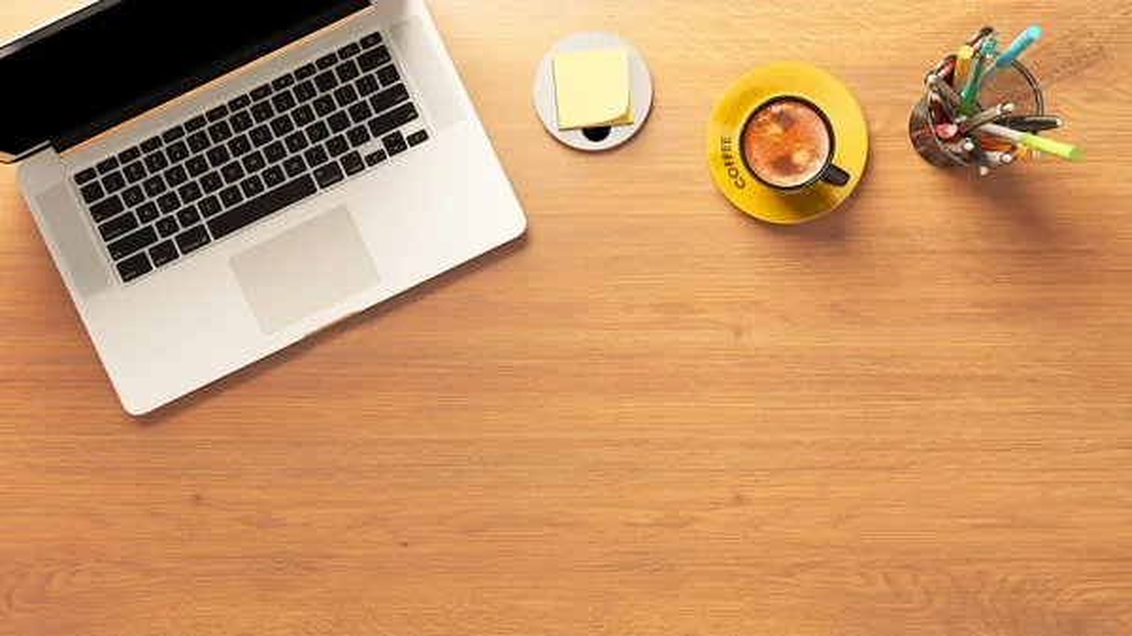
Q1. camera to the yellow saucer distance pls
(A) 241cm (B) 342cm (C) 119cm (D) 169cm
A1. C

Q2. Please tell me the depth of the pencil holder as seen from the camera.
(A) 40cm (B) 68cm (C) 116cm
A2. C

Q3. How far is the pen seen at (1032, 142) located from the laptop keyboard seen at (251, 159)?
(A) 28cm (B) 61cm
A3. B

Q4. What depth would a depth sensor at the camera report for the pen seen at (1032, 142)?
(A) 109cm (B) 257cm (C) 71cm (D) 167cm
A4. A

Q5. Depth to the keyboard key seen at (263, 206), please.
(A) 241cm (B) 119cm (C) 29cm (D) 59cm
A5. B

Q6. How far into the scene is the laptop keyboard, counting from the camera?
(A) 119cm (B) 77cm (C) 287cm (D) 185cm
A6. A

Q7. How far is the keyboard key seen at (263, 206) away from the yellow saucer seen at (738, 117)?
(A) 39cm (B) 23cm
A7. A

